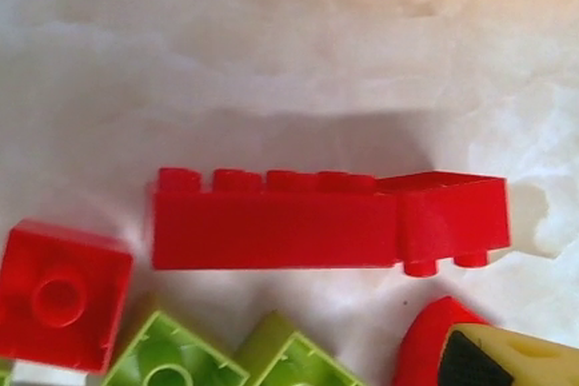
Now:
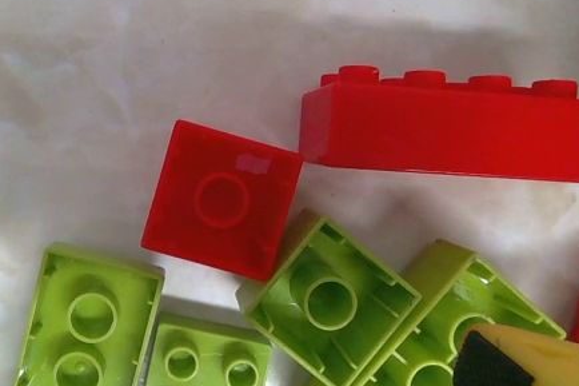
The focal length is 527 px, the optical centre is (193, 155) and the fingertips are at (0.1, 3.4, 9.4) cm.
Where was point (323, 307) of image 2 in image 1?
out of view
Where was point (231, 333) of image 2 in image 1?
out of view
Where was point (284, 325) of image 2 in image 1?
out of view
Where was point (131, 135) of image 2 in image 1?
out of view
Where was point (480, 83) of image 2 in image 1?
[297, 182]
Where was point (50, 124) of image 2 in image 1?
out of view
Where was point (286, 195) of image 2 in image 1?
[119, 294]
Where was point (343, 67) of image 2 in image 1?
[169, 172]
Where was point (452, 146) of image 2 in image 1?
[266, 244]
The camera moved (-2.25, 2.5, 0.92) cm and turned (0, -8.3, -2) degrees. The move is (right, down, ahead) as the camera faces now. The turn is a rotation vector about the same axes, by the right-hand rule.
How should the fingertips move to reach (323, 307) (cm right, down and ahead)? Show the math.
In image 1: out of view, so can't triangulate
Estimated depth ~ 13.2 cm
Right of the camera = (x - centre x) * depth / focal length = (323 - 193) * 13.2 / 527 = 3.3 cm
Down from the camera = (y - centre y) * depth / focal length = (307 - 155) * 13.2 / 527 = 3.8 cm
Offset = (right, down, depth) - fingertips = (3.3, 3.8, 13.2) - (0.1, 3.4, 9.4) = (3.2, 0.4, 3.8) cm
Between the fingers? no
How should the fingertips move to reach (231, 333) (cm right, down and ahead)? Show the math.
In image 1: out of view, so can't triangulate
Estimated depth ~ 14.2 cm
Right of the camera = (x - centre x) * depth / focal length = (231 - 193) * 14.2 / 527 = 1.0 cm
Down from the camera = (y - centre y) * depth / focal length = (333 - 155) * 14.2 / 527 = 4.8 cm
Offset = (right, down, depth) - fingertips = (1.0, 4.8, 14.2) - (0.1, 3.4, 9.4) = (0.9, 1.4, 4.8) cm
Between the fingers? no
